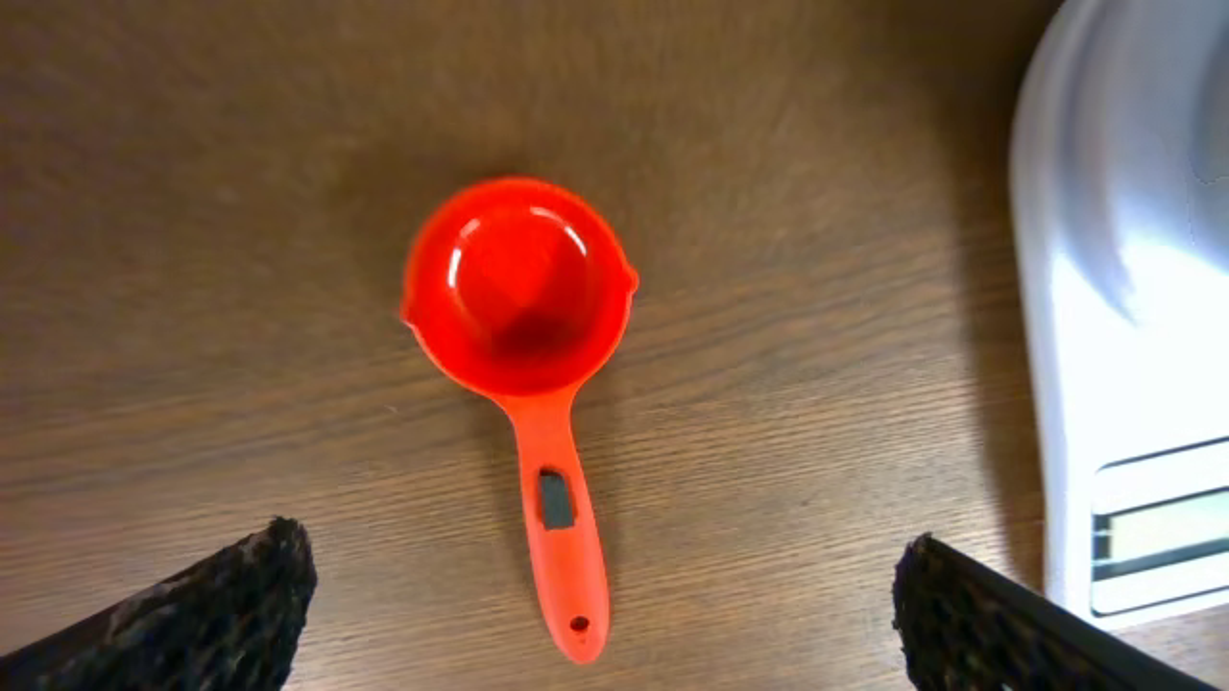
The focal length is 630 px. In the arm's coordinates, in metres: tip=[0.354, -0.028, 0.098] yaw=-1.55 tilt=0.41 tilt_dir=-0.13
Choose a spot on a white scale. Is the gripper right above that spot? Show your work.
White scale: pixel (1120, 146)
Where the gripper would land: (591, 435)
Gap right in the image ~ 0.141 m
Gap up in the image ~ 0.085 m
Image right, in the arm's axes = (cos(yaw), sin(yaw)) = (cos(-1.55), sin(-1.55)) = (0.021, -1.000)
Image up, in the arm's axes = (-sin(yaw), cos(yaw)) = (1.000, 0.021)
Move = gap right * image right + gap up * image up = 0.141 * (0.021, -1.000) + 0.085 * (1.000, 0.021) = (0.088, -0.139) m
Goal = tip + move = (0.354, -0.028) + (0.088, -0.139) = (0.442, -0.167) m
Distance to move = sqrt(0.088**2 + (-0.139)**2) = 0.165 m
Lined up (within 0.02 m)? 0.165 >= 0.02, so no
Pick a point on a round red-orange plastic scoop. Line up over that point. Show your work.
Round red-orange plastic scoop: pixel (519, 271)
Where the gripper would land: (591, 435)
Gap right in the image ~ -0.022 m
Gap up in the image ~ 0.051 m
Image right, in the arm's axes = (cos(yaw), sin(yaw)) = (cos(-1.55), sin(-1.55)) = (0.021, -1.000)
Image up, in the arm's axes = (-sin(yaw), cos(yaw)) = (1.000, 0.021)
Move = gap right * image right + gap up * image up = -0.022 * (0.021, -1.000) + 0.051 * (1.000, 0.021) = (0.051, 0.023) m
Goal = tip + move = (0.354, -0.028) + (0.051, 0.023) = (0.405, -0.005) m
Distance to move = sqrt(0.051**2 + 0.023**2) = 0.056 m
Lined up already (within 0.02 m)? 0.056 >= 0.02, so no
